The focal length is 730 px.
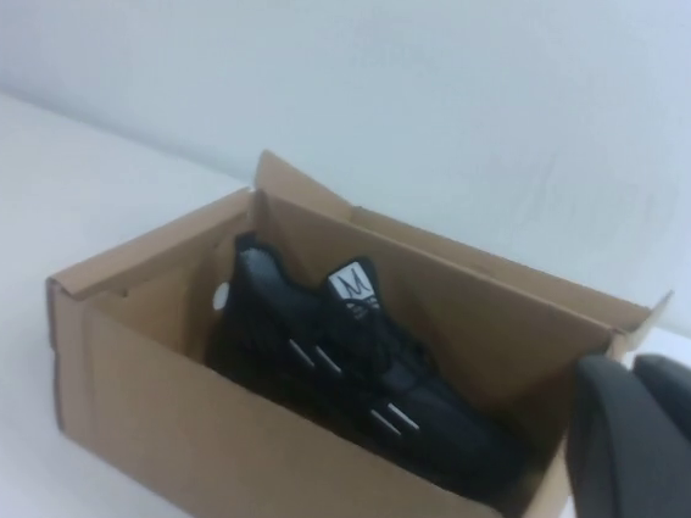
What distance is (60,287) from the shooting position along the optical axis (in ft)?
1.503

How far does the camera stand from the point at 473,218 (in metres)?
0.811

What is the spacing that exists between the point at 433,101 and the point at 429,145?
0.048 meters

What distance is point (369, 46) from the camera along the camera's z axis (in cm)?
78.7

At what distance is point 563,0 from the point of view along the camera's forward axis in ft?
2.203

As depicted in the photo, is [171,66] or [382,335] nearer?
[382,335]

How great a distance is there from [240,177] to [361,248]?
41.2 cm

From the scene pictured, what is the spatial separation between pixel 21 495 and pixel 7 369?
0.133 m

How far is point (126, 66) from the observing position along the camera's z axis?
3.170 ft

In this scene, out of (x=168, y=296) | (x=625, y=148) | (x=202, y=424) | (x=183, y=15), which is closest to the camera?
(x=202, y=424)

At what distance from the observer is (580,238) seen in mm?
760

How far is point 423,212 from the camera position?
2.754 feet

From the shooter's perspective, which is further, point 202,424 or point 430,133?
point 430,133

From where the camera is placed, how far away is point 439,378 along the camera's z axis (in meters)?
0.521

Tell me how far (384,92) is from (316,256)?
274mm

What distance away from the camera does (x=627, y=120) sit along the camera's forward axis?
68.9cm

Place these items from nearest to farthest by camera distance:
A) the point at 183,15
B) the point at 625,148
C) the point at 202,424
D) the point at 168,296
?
1. the point at 202,424
2. the point at 168,296
3. the point at 625,148
4. the point at 183,15

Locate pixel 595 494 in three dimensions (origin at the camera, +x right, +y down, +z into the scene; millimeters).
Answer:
(35, 33, 104)

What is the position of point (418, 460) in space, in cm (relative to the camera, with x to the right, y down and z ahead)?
(4.9, 13.5, 49.2)

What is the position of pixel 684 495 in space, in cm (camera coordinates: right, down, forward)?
(3.3, 2.3, 7.2)

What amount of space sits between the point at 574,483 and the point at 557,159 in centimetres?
65.9

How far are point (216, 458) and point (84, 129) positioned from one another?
0.717 m

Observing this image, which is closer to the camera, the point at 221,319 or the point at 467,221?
the point at 221,319
